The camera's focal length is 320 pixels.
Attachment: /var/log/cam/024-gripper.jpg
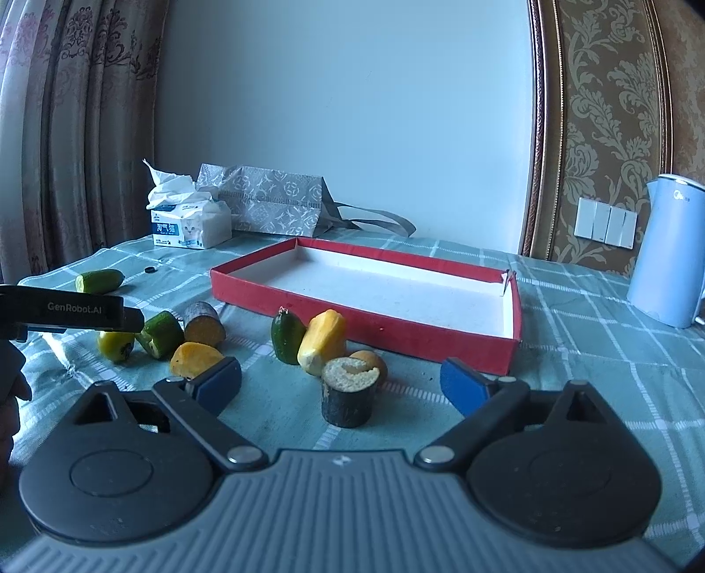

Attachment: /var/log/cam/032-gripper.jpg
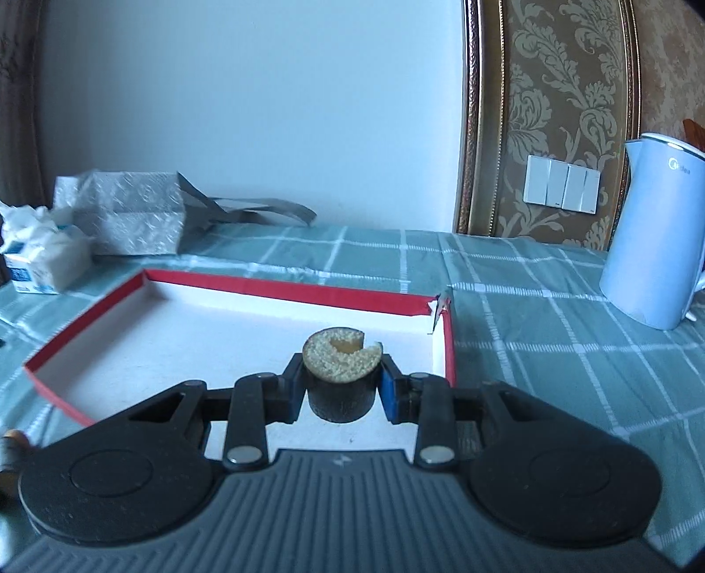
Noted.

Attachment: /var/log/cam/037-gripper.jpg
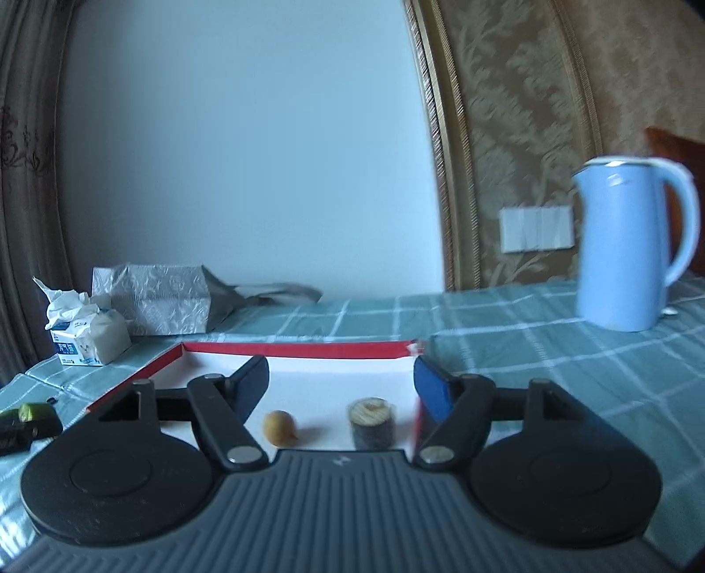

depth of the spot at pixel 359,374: 35 cm
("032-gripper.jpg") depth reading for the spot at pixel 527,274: 38 cm
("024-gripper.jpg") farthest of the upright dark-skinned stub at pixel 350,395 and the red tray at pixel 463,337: the red tray
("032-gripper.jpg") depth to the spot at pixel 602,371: 22 cm
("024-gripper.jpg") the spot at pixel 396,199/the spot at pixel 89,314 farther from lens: the spot at pixel 396,199
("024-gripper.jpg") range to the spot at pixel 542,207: 61 cm
